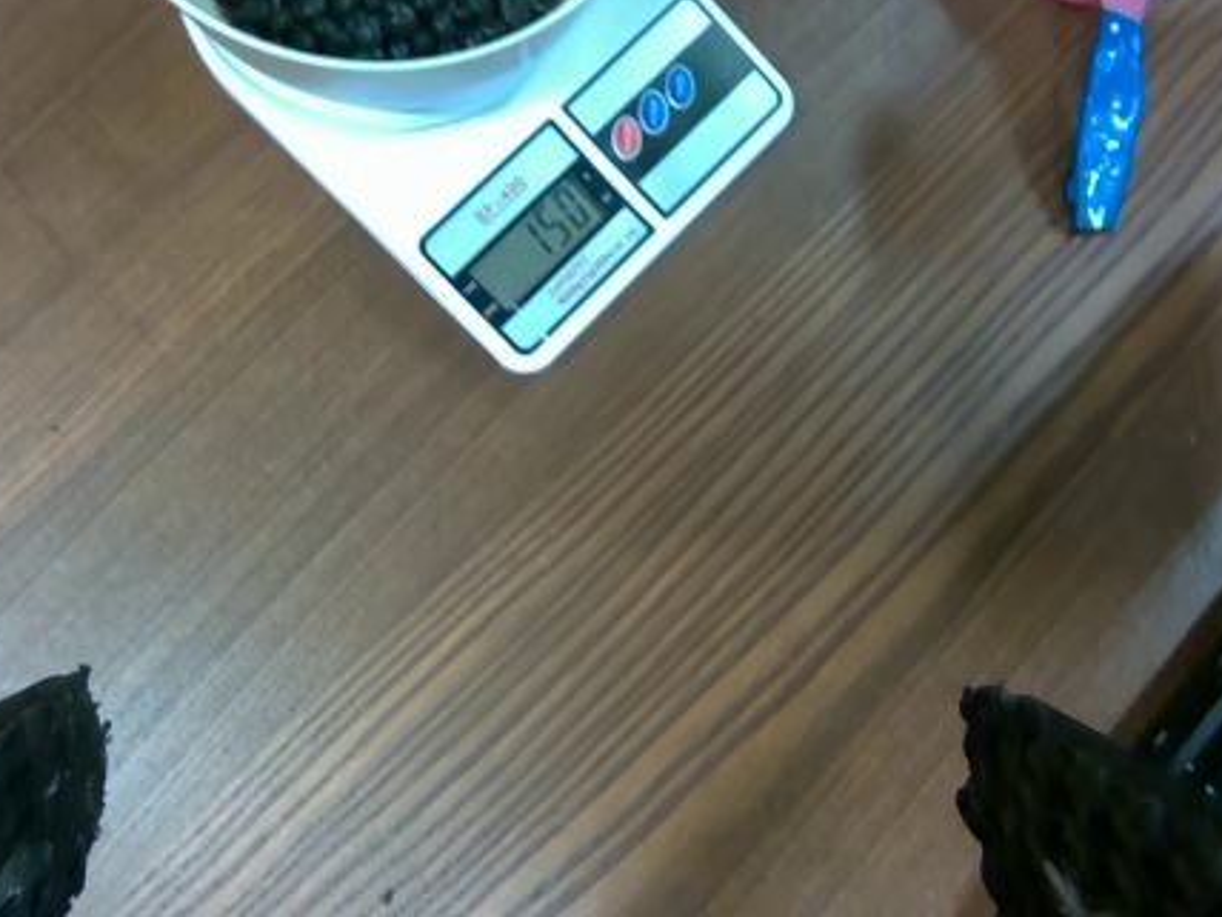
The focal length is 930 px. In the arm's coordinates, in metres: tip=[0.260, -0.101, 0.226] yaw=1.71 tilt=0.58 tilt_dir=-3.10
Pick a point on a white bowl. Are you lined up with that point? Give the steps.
White bowl: pixel (415, 87)
Going straight down, the gripper lands at: (509, 578)
Offset right in the image ≈ -0.030 m
Offset up in the image ≈ 0.144 m
Image right, in the arm's axes = (cos(yaw), sin(yaw)) = (cos(1.71), sin(1.71)) = (-0.139, 0.990)
Image up, in the arm's axes = (-sin(yaw), cos(yaw)) = (-0.990, -0.139)
Move = offset right · image right + offset up · image up = -0.030 · (-0.139, 0.990) + 0.144 · (-0.990, -0.139) = (-0.138, -0.050) m
New position = tip + move = (0.260, -0.101) + (-0.138, -0.050) = (0.122, -0.151) m
Distance to move = √((-0.138)² + (-0.050)²) = 0.147 m
Lined up (within 0.02 m)? 0.147 ≥ 0.02, so no
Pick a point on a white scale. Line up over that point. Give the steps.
White scale: pixel (529, 201)
Going straight down, the gripper lands at: (509, 578)
Offset right in the image ≈ 0.004 m
Offset up in the image ≈ 0.133 m
Image right, in the arm's axes = (cos(yaw), sin(yaw)) = (cos(1.71), sin(1.71)) = (-0.139, 0.990)
Image up, in the arm's axes = (-sin(yaw), cos(yaw)) = (-0.990, -0.139)
Move = offset right · image right + offset up · image up = 0.004 · (-0.139, 0.990) + 0.133 · (-0.990, -0.139) = (-0.132, -0.015) m
New position = tip + move = (0.260, -0.101) + (-0.132, -0.015) = (0.128, -0.116) m
Distance to move = √((-0.132)² + (-0.015)²) = 0.133 m
Lined up already (within 0.02 m)? 0.133 ≥ 0.02, so no
